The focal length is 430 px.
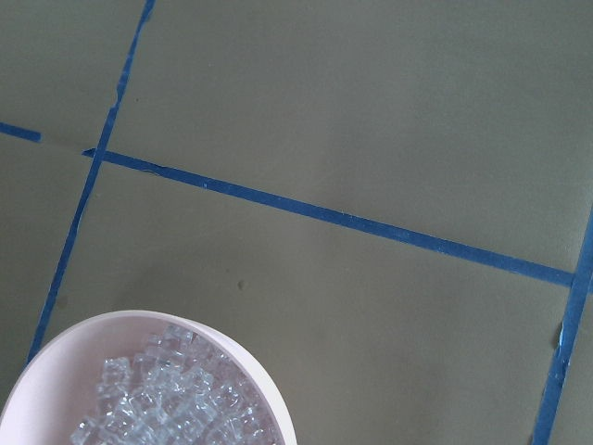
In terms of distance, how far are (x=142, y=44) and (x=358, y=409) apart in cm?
37.0

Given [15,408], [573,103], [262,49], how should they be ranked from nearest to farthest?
[15,408], [573,103], [262,49]

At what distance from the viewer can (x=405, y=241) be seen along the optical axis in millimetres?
322

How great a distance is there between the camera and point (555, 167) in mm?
303

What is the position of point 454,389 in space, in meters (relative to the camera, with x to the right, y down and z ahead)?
(0.111, 0.119, 0.302)

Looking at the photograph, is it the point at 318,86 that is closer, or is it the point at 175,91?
the point at 318,86

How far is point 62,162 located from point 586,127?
1.448 feet

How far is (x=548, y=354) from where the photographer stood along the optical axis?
0.290 m

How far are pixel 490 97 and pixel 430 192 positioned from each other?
0.274 feet

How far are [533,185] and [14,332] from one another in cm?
46.0

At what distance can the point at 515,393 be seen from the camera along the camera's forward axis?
29.2 centimetres

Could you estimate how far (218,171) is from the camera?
0.366 metres

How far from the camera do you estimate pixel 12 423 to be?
28.0cm

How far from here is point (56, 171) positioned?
40.8 centimetres

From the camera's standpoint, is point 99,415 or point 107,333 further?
point 99,415

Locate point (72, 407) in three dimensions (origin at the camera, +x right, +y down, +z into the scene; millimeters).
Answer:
(-165, 138, 315)

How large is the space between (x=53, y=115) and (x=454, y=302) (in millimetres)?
402

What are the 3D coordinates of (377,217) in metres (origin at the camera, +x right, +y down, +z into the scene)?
(0.062, -0.003, 0.329)

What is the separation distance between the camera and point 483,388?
0.297 m

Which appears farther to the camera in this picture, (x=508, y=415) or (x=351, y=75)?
(x=351, y=75)

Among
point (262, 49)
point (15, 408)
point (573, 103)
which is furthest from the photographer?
point (262, 49)

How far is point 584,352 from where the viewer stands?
0.285 m

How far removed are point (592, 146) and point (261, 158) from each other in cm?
24.4
